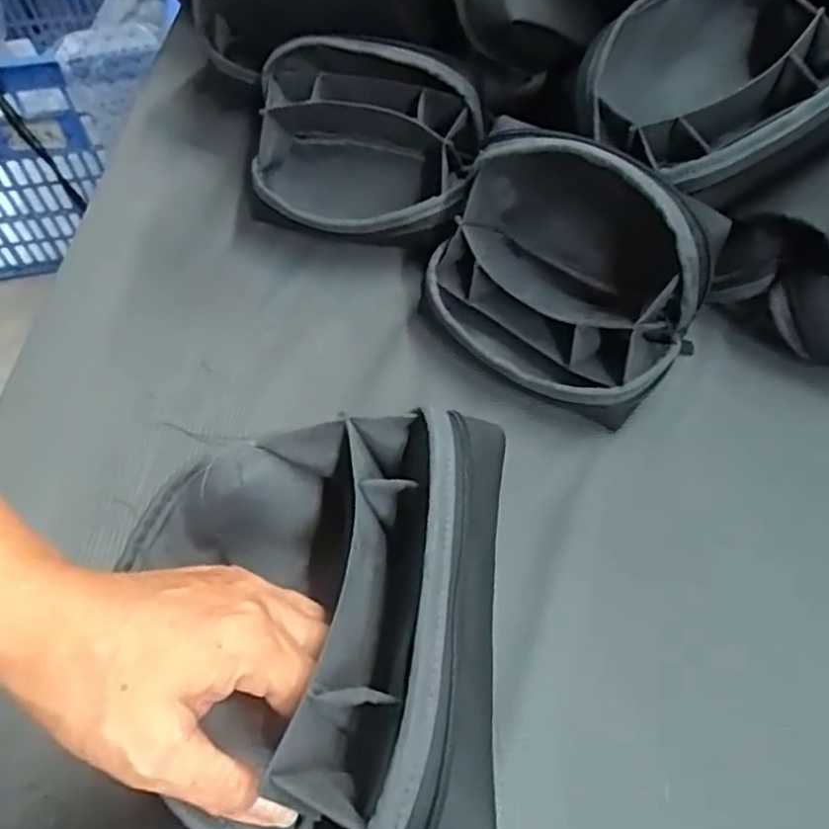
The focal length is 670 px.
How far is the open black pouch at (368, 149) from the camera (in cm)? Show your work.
Opposite edges: (258, 136), (485, 136)
Actual span ≈ 16.2 cm
Span in pixels = 485 − 258 = 227 px
Depth = focal length × actual span ÷ span in pixels = 670 × 16.2 ÷ 227 = 47.8 cm
